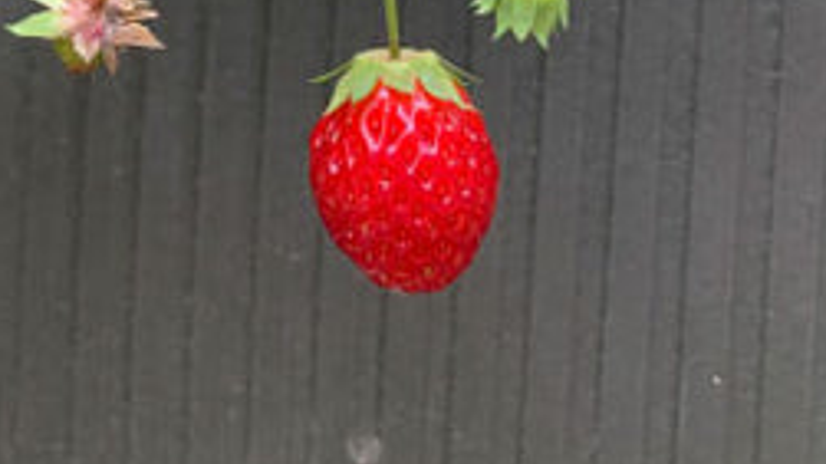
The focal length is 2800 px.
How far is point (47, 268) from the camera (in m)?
0.504
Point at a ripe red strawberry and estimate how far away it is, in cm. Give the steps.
Position in the image: (403, 169)
Opposite edges: (386, 51), (422, 291)
Span in pixels = √((422 - 386)² + (291 - 51)²) = 243 px
Actual span ≈ 3.5 cm
Distance = focal length · actual span / span in pixels = 2800 · 3.5 / 243 = 40.3 cm
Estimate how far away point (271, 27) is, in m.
0.473
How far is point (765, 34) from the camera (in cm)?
43.3
